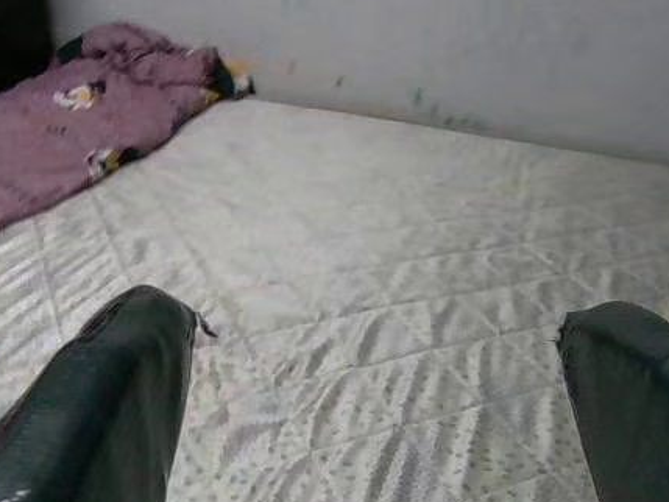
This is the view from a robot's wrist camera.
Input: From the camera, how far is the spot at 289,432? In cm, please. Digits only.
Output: 57.7
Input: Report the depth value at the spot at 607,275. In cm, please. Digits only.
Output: 86.0
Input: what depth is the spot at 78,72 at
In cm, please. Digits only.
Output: 141.5
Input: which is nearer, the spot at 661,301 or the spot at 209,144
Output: spot at 661,301
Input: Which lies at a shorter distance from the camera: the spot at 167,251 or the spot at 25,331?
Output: spot at 25,331
